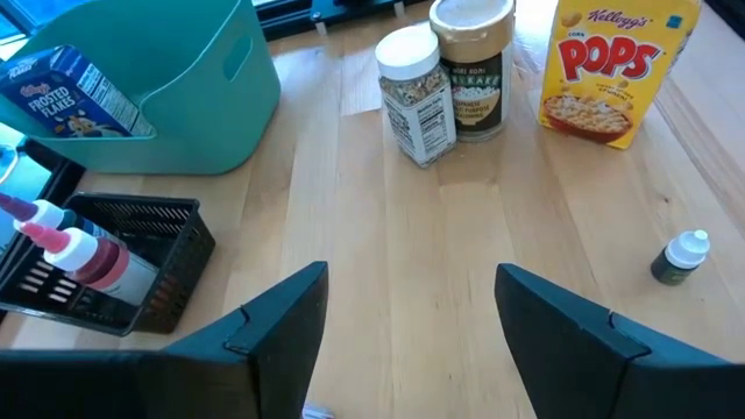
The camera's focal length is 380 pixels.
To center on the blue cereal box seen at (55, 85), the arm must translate left.
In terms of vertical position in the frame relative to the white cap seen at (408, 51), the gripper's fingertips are further down.
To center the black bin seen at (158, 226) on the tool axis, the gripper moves 8 inches left and 3 inches down.
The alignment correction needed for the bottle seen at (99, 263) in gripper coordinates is 8 inches left and 3 inches down.
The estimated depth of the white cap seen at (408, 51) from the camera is 10 inches.
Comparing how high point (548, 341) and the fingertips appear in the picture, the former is lower.
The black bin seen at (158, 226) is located 13 inches from the end effector's fingertips.
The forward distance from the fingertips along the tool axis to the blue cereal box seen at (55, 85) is 11 inches.
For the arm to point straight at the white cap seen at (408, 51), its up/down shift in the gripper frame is 3 inches up.
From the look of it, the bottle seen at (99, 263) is 10 inches from the camera.
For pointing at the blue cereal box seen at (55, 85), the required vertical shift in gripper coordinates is up.
